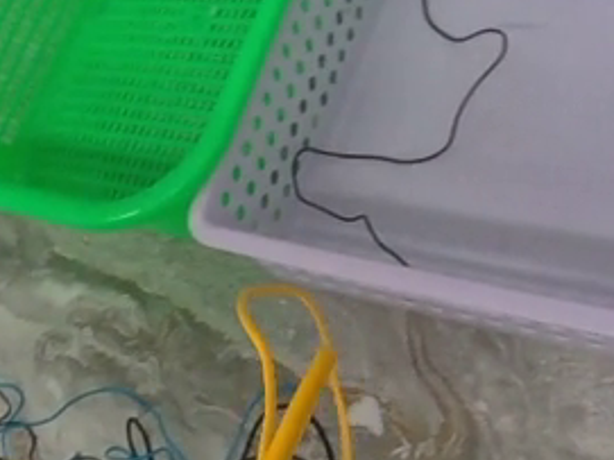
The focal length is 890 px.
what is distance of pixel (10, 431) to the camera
around 0.521 m
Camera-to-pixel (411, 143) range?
around 0.496 m
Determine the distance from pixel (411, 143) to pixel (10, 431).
around 0.293 m
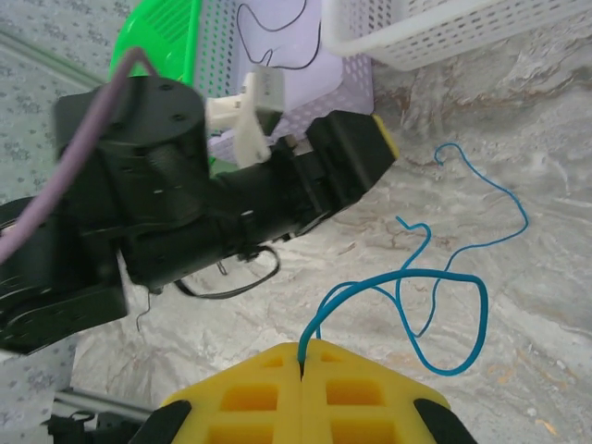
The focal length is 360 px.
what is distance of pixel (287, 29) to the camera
around 0.539 m
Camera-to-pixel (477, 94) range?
around 0.343 m
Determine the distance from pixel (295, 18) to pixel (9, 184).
around 0.670 m
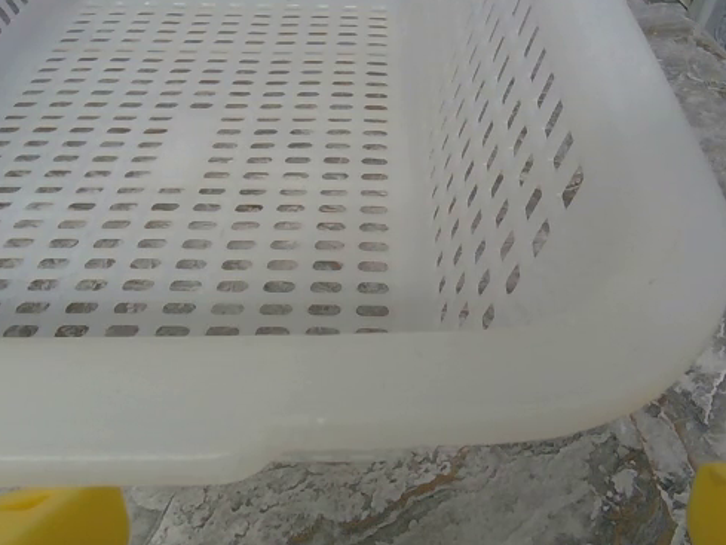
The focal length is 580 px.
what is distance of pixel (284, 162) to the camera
around 0.242 m
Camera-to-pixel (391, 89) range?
around 0.275 m
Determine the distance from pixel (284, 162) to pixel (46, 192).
around 0.092 m
